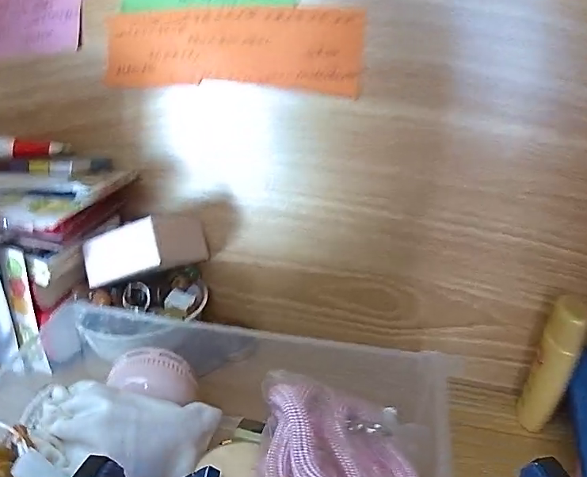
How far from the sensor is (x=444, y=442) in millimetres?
210

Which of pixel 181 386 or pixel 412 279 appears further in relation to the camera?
pixel 412 279

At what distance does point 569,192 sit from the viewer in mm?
303

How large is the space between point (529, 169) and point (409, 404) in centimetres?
18.1

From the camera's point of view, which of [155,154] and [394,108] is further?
[155,154]

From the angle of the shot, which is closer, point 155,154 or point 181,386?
point 181,386

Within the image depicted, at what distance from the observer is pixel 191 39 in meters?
0.348

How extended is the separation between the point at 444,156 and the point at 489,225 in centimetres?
5.9

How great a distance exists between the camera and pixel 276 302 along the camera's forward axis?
0.402m

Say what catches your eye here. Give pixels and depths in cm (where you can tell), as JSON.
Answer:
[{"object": "pink coiled cord", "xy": [344, 469]}, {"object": "yellow bottle", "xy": [554, 362], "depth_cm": 29.4}]

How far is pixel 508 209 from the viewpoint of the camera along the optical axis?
1.060 feet

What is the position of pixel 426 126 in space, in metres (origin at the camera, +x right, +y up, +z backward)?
(0.090, 0.079, -0.323)

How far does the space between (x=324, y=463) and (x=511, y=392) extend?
0.806 ft

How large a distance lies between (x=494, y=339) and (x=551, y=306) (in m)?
0.053

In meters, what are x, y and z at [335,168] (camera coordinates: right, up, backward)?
(0.030, 0.051, -0.353)

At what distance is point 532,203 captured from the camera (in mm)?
316

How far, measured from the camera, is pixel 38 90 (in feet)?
1.321

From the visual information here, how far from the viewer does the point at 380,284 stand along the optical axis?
37.2cm
